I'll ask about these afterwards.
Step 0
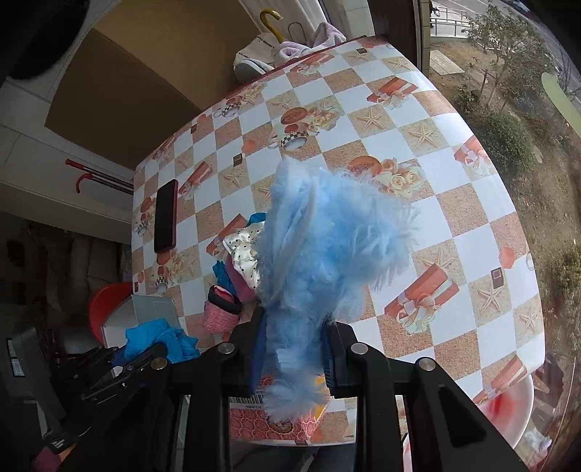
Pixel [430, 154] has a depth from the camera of 266mm.
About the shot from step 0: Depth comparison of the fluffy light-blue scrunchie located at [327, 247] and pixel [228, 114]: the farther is pixel [228, 114].
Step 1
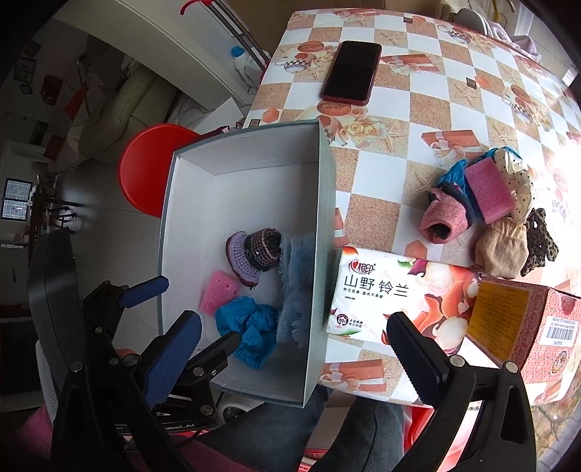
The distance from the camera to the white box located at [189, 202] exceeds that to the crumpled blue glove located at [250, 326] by 44mm.
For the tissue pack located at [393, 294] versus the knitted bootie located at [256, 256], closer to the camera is the tissue pack.
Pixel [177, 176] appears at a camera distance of 271mm.
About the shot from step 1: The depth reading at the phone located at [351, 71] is 269mm.
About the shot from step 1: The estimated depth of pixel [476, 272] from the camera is 168mm.
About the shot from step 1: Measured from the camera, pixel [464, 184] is 202mm away.
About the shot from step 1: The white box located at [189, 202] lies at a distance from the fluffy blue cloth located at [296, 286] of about 198mm.
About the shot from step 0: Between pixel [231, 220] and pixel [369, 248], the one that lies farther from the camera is pixel [231, 220].
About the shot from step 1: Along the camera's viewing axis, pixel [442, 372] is 58mm out.
